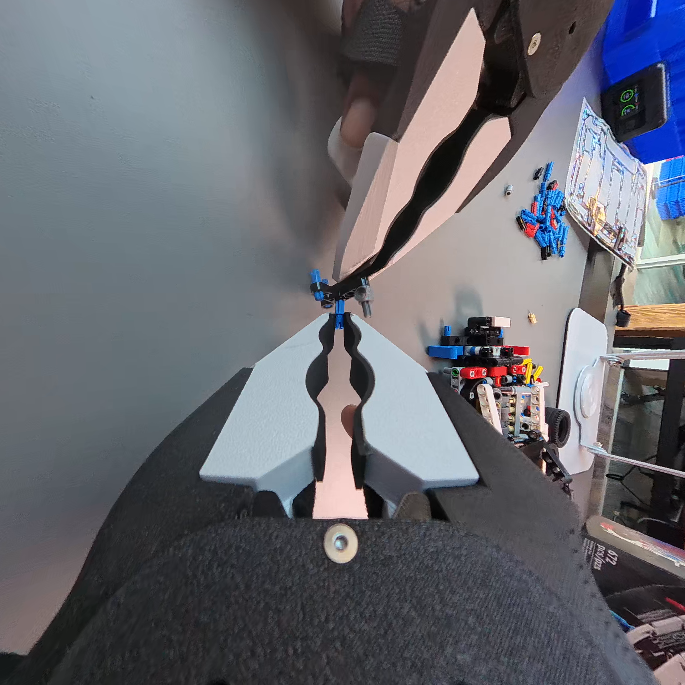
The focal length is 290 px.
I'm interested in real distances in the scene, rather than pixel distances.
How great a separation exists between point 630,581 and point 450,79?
1.964ft

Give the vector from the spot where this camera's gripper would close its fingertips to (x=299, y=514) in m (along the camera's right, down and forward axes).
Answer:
(-0.025, 0.113, 0.012)

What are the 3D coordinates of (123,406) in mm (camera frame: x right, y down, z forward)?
(-90, 27, 118)

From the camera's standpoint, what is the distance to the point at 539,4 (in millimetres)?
97

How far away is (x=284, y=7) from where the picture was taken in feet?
0.485

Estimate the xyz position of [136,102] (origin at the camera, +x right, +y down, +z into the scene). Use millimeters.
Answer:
(-83, -97, 116)

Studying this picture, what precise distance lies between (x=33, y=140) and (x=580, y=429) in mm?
580

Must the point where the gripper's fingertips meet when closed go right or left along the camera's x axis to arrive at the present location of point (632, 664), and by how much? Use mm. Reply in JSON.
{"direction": "right", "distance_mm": 41}

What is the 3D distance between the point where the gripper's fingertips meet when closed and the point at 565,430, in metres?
0.341

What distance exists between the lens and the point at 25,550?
10.4cm

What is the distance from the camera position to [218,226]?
5.33 inches

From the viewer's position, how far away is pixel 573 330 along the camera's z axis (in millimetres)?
379

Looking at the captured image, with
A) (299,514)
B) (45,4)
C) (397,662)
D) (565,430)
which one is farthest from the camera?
(565,430)

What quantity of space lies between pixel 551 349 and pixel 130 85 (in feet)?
1.411

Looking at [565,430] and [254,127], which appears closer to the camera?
[254,127]

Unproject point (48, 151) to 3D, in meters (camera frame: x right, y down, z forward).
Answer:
(-0.105, -0.068, 0.103)

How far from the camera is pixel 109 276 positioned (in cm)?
11.4

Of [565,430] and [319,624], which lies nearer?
[319,624]

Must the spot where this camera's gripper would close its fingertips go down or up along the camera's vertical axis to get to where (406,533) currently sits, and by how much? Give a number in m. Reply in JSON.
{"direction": "down", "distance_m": 0.048}

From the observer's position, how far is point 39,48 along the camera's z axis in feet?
0.328

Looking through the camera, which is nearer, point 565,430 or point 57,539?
point 57,539

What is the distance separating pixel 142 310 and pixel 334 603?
0.410 ft

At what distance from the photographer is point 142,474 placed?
64mm

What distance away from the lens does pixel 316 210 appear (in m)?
0.164

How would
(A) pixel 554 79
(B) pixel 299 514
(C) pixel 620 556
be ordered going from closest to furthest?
(A) pixel 554 79 < (B) pixel 299 514 < (C) pixel 620 556

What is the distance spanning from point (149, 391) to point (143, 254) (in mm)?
58

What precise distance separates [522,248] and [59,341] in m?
0.366
